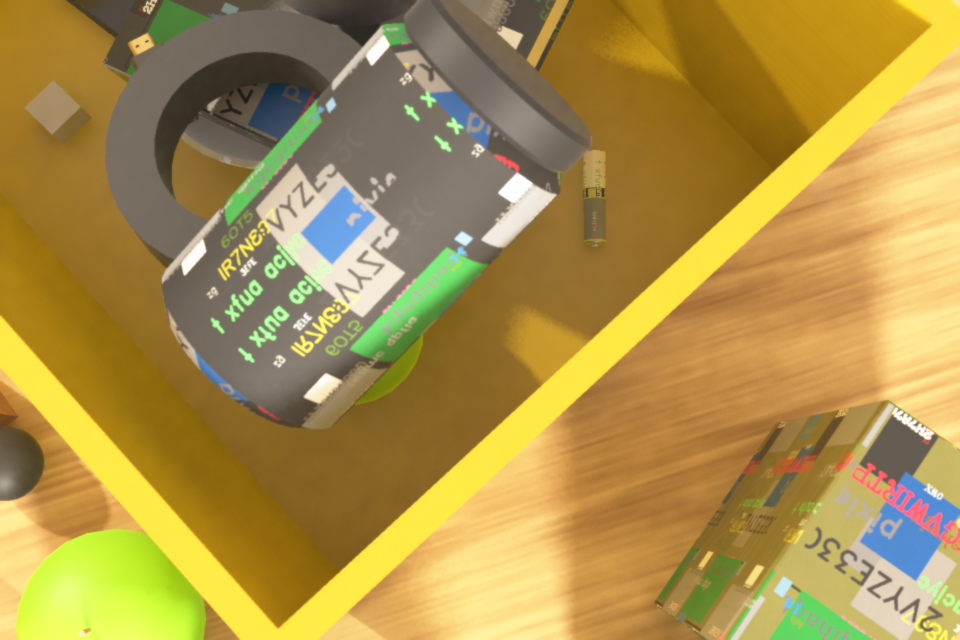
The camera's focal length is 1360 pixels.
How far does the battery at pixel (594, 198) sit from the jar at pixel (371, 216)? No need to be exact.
It comes to 236 mm.
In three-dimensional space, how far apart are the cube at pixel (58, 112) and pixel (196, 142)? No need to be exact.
approx 79 mm
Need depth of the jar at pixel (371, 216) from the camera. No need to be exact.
Approximately 419 mm.
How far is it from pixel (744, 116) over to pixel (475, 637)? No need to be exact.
The distance is about 271 mm.
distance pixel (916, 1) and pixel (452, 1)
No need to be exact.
Estimated: 149 mm.
